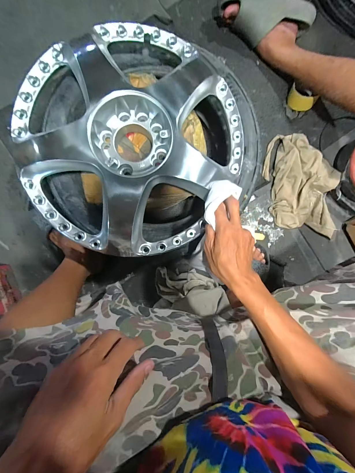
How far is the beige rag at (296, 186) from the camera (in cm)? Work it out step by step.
Opposite edges: (299, 133), (299, 227)
True size ≈ 28.5 cm
Size in the image = 227 - 133 = 94 px
Focal length ≈ 220 px
Distance from the camera = focal length * true size / size in the image = 220 * 28.5 / 94 = 66.7 cm
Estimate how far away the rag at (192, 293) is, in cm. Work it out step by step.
Opposite edges: (155, 281), (229, 301)
True size ≈ 22.0 cm
Size in the image = sqrt((229 - 155)^2 + (301 - 281)^2) = 77 px
Distance from the camera = focal length * true size / size in the image = 220 * 22.0 / 77 = 62.9 cm
